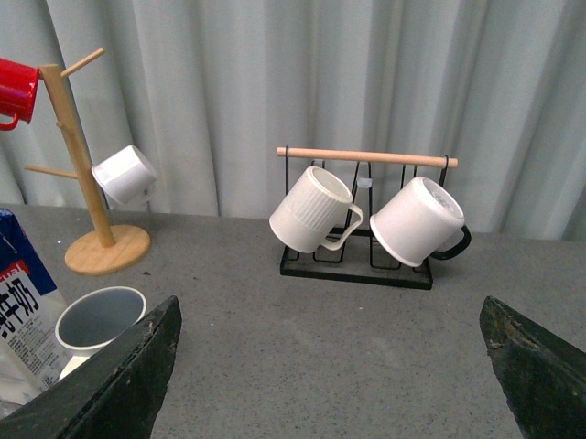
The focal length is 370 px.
(1) Distance the end effector must still advance to draw level with the cup?
Solution: 0.21 m.
(2) how much left or right till im lined up with the cup
Solution: 0.22 m to the left.
(3) Would a 0.68 m advance of the TCP along its approach vector fall short of the ribbed mug?
Solution: No.
(4) Along the hand's up/down axis, how far is the cup from the gripper's pointing line?
Solution: 0.21 m down.
